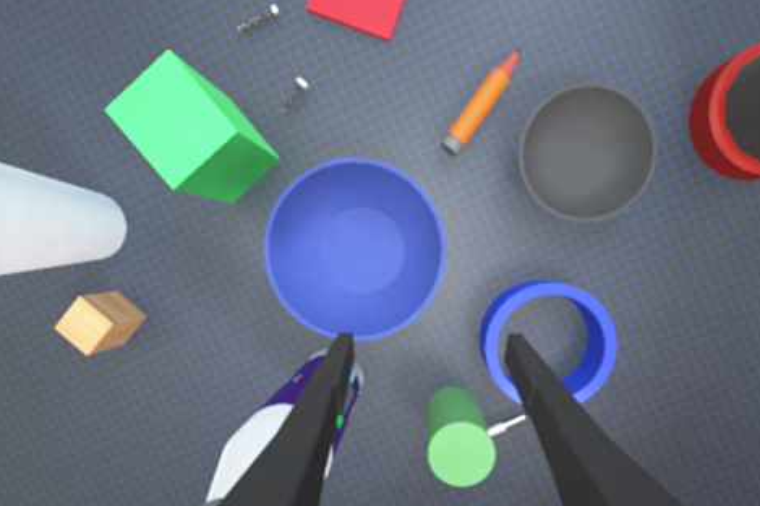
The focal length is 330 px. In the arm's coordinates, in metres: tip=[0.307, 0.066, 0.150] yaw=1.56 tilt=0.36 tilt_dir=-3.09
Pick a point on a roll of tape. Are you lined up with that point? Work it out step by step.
Roll of tape: pixel (597, 334)
Where the gripper would land: (424, 308)
Gap right in the picture ≈ 0.126 m
Gap up in the picture ≈ -0.017 m
Picture right, in the arm's axes = (cos(yaw), sin(yaw)) = (cos(1.56), sin(1.56)) = (0.011, 1.000)
Picture up, in the arm's axes = (-sin(yaw), cos(yaw)) = (-1.000, 0.011)
Move = gap right × picture right + gap up × picture up = 0.126 × (0.011, 1.000) + (-0.017) × (-1.000, 0.011) = (0.018, 0.126) m
New position = tip + move = (0.307, 0.066) + (0.018, 0.126) = (0.325, 0.192) m
Distance to move = √(0.018² + 0.126²) = 0.127 m
Lined up (within 0.02 m)? 0.127 ≥ 0.02, so no
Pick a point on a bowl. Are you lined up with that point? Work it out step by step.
Bowl: pixel (355, 248)
Where the gripper would land: (424, 308)
Gap right in the picture ≈ -0.053 m
Gap up in the picture ≈ 0.046 m
Picture right, in the arm's axes = (cos(yaw), sin(yaw)) = (cos(1.56), sin(1.56)) = (0.011, 1.000)
Picture up, in the arm's axes = (-sin(yaw), cos(yaw)) = (-1.000, 0.011)
Move = gap right × picture right + gap up × picture up = -0.053 × (0.011, 1.000) + 0.046 × (-1.000, 0.011) = (-0.047, -0.052) m
New position = tip + move = (0.307, 0.066) + (-0.047, -0.052) = (0.260, 0.014) m
Distance to move = √((-0.047)² + (-0.052)²) = 0.070 m
Lined up (within 0.02 m)? 0.070 ≥ 0.02, so no
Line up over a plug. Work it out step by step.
Plug: pixel (501, 425)
Where the gripper would land: (424, 308)
Gap right in the picture ≈ 0.060 m
Gap up in the picture ≈ -0.090 m
Picture right, in the arm's axes = (cos(yaw), sin(yaw)) = (cos(1.56), sin(1.56)) = (0.011, 1.000)
Picture up, in the arm's axes = (-sin(yaw), cos(yaw)) = (-1.000, 0.011)
Move = gap right × picture right + gap up × picture up = 0.060 × (0.011, 1.000) + (-0.090) × (-1.000, 0.011) = (0.091, 0.059) m
New position = tip + move = (0.307, 0.066) + (0.091, 0.059) = (0.398, 0.125) m
Distance to move = √(0.091² + 0.059²) = 0.108 m
Already lined up (within 0.02 m)? 0.108 ≥ 0.02, so no
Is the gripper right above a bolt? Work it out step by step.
Bolt: pixel (295, 94)
Where the gripper would land: (424, 308)
Gap right in the picture ≈ -0.095 m
Gap up in the picture ≈ 0.160 m
Picture right, in the arm's axes = (cos(yaw), sin(yaw)) = (cos(1.56), sin(1.56)) = (0.011, 1.000)
Picture up, in the arm's axes = (-sin(yaw), cos(yaw)) = (-1.000, 0.011)
Move = gap right × picture right + gap up × picture up = -0.095 × (0.011, 1.000) + 0.160 × (-1.000, 0.011) = (-0.161, -0.093) m
New position = tip + move = (0.307, 0.066) + (-0.161, -0.093) = (0.146, -0.027) m
Distance to move = √((-0.161)² + (-0.093)²) = 0.186 m
Lined up (within 0.02 m)? 0.186 ≥ 0.02, so no
